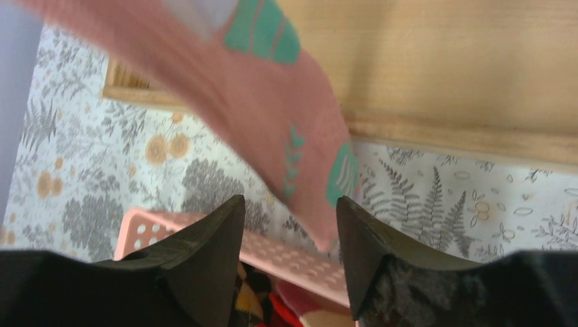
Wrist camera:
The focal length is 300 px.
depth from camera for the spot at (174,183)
It's roughly 36.0 cm from the lens.
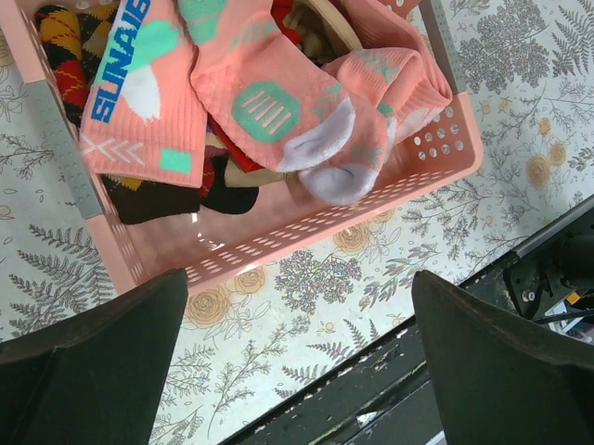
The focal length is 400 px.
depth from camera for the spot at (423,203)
It's roughly 41.0 cm from the lens.
